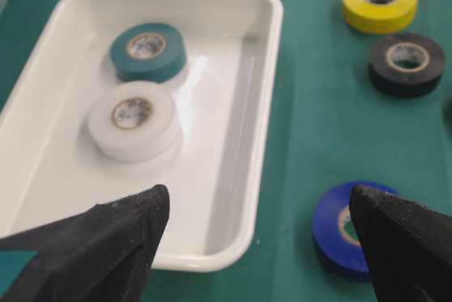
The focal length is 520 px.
How wide does the blue roll at <148, 53> measure? Use cm. 7.3 cm.
Ignore everything else; how wide is the white roll at <134, 124>? Use cm. 7.4 cm.
